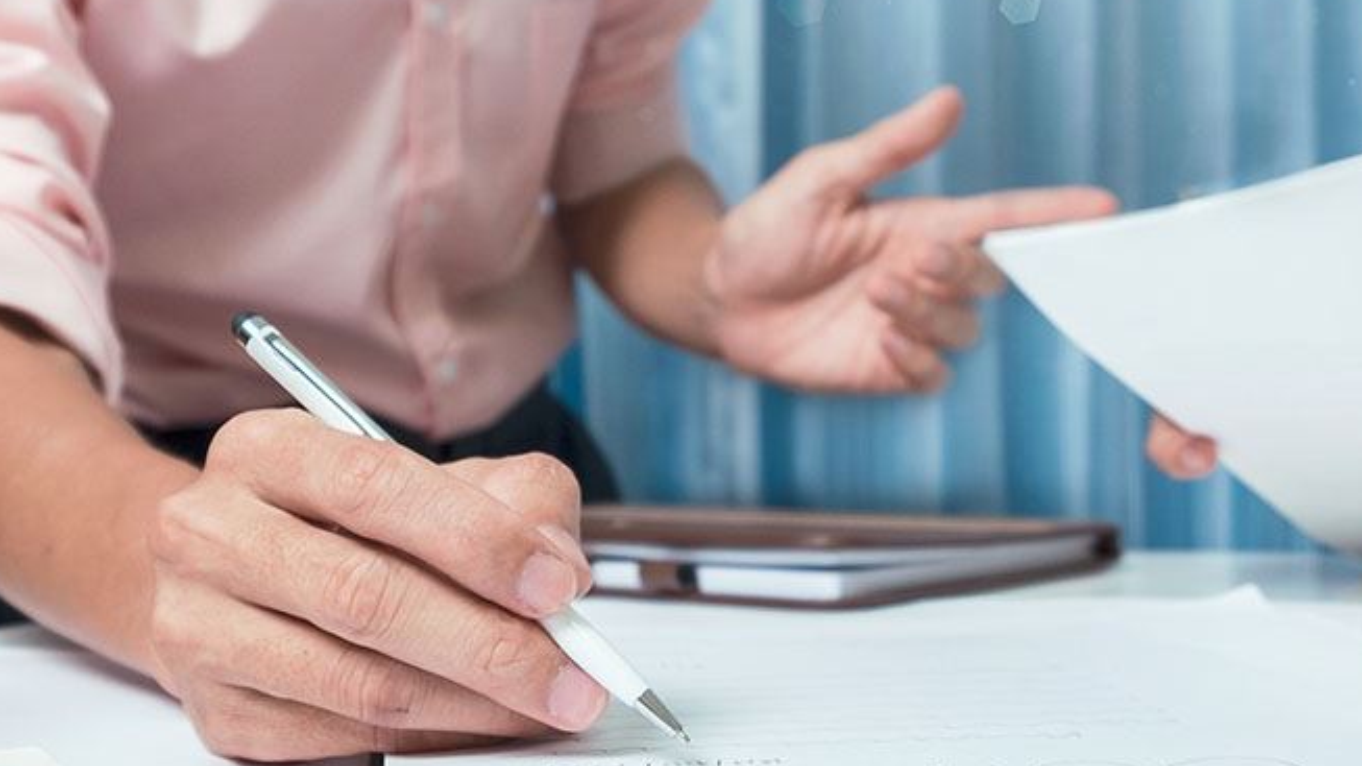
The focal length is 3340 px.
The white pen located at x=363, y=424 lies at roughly 25.3 inches from the camera.
